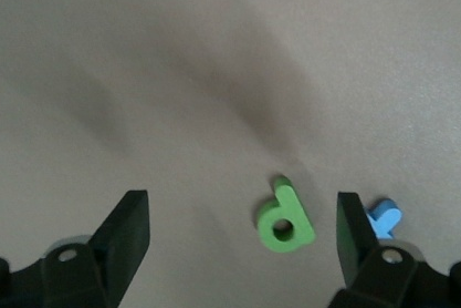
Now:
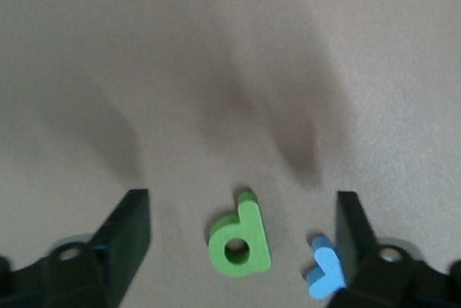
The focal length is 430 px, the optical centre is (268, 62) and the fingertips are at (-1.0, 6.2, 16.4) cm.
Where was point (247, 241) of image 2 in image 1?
[290, 220]
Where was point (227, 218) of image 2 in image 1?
[269, 204]
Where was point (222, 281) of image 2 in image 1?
[276, 257]
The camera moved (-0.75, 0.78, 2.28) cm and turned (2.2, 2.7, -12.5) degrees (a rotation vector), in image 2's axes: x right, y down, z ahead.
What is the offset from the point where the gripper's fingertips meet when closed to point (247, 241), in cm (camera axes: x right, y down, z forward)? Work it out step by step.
Same point in image 1: (290, 220)
Lens distortion: small
Corrected for the turn = (290, 220) rotated by (-2.2, -2.7, 12.5) degrees = (233, 238)
Parallax in x = 233 - 247 = -14 px
Pixels from centre = 233 - 268 = -35 px
Depth = (focal length * move right - pixels from centre * move ahead) / parallax = (430 * (-0.75) - (-35) * 2.28) / (-14) = (-322.5 - (-79.8)) / (-14) = -242.7 / (-14) = 17.3 cm
Right of the camera = (x - centre x) * depth / focal length = (247 - 268) * 17.3 / 430 = -0.8 cm
Down from the camera = (y - centre y) * depth / focal length = (241 - 62) * 17.3 / 430 = 7.2 cm
Offset = (right, down, depth) - fingertips = (-0.8, 7.2, 17.3) - (-1.0, 6.2, 16.4) = (0.2, 1.0, 0.9) cm
Between the fingers? maybe
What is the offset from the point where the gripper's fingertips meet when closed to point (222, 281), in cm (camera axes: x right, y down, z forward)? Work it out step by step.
Same point in image 1: (276, 257)
Lens distortion: small
Corrected for the turn = (276, 257) rotated by (-2.2, -2.7, 12.5) degrees = (211, 272)
Parallax in x = 211 - 222 = -11 px
Pixels from centre = 211 - 268 = -57 px
Depth = (focal length * move right - pixels from centre * move ahead) / parallax = (430 * (-0.75) - (-57) * 2.28) / (-11) = (-322.5 - (-129.96)) / (-11) = -192.54 / (-11) = 17.5 cm
Right of the camera = (x - centre x) * depth / focal length = (222 - 268) * 17.5 / 430 = -1.9 cm
Down from the camera = (y - centre y) * depth / focal length = (281 - 62) * 17.5 / 430 = 8.9 cm
Offset = (right, down, depth) - fingertips = (-1.9, 8.9, 17.5) - (-1.0, 6.2, 16.4) = (-0.9, 2.7, 1.1) cm
Between the fingers? no
